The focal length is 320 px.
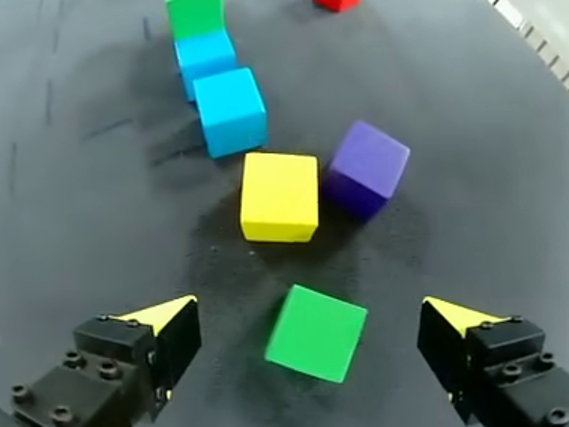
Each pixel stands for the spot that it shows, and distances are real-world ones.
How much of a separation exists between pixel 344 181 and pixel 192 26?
0.117 m

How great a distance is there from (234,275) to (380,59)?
17.3 cm

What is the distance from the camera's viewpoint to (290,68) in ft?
0.614

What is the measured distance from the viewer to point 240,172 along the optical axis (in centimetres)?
16.1

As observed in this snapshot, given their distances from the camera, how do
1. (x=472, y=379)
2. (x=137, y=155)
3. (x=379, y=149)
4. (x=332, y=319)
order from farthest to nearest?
(x=137, y=155) > (x=379, y=149) > (x=332, y=319) > (x=472, y=379)

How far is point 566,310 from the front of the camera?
5.62 inches

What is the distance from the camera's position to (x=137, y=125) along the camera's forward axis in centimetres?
16.6

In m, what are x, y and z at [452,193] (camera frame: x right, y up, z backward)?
(0.098, 0.010, -0.166)

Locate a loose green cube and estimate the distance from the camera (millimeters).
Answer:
(317, 334), 110 millimeters

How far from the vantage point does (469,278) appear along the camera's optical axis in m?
0.149

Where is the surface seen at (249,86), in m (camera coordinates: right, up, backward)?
(-0.017, 0.061, -0.144)

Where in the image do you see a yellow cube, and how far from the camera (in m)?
[281, 196], 0.126 m

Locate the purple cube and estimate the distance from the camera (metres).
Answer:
[368,169], 0.134 metres

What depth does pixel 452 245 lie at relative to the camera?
15.5 centimetres

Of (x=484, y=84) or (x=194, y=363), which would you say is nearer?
(x=194, y=363)

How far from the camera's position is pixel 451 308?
0.303ft

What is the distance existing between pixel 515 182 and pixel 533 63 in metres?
0.176

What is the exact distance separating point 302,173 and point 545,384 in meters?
0.114

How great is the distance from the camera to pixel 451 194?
0.165m

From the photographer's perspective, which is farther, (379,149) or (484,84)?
(484,84)
